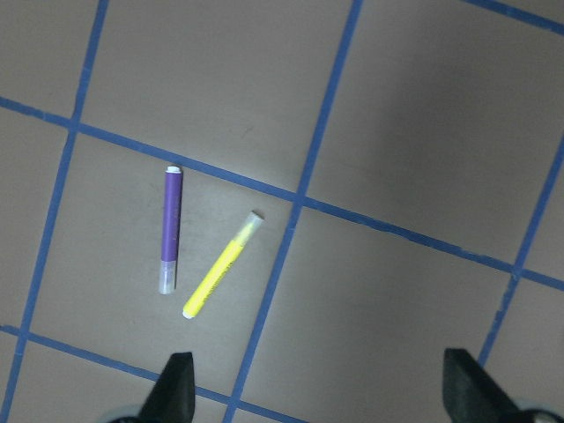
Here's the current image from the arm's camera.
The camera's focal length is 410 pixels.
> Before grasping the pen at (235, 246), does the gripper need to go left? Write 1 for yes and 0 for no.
1
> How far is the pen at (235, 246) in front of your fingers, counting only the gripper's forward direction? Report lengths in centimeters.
Counting only the direction the gripper points, the pen at (235, 246) is ahead of the jaw tips by 28.5 centimeters.
